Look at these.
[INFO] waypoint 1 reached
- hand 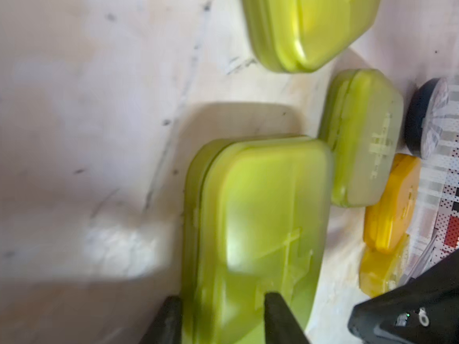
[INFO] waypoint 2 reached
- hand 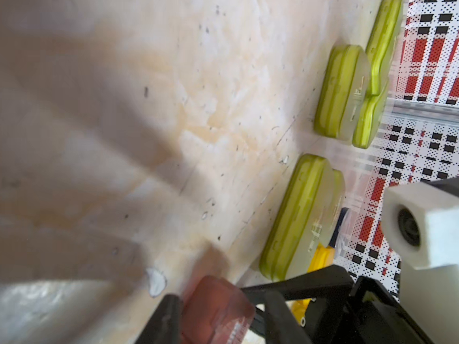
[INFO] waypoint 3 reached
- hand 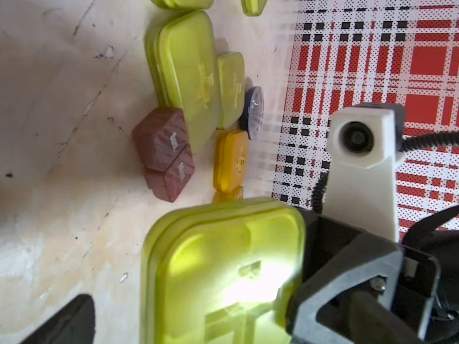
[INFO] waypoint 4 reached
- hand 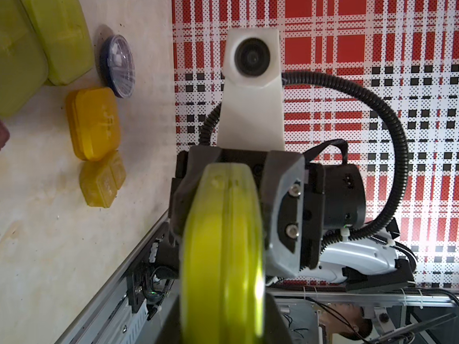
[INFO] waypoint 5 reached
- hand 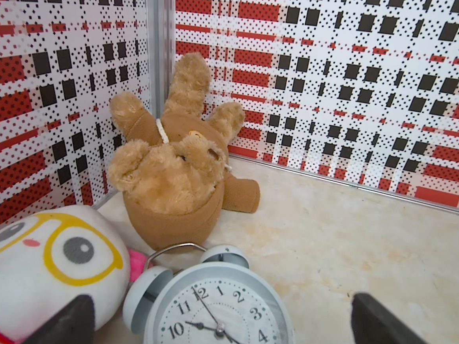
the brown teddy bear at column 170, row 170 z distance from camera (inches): 10.3
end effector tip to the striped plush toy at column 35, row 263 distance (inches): 6.2
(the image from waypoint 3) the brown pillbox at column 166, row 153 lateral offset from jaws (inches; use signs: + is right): -1.4
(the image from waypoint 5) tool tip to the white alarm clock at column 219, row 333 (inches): 4.3
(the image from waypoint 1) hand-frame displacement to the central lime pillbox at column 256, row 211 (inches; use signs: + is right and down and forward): (0.5, -1.3, 0.4)
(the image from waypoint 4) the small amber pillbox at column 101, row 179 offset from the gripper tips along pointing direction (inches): 7.3
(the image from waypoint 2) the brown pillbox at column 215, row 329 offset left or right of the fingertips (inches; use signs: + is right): -0.1
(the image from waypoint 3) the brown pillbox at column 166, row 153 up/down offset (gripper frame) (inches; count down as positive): -0.4
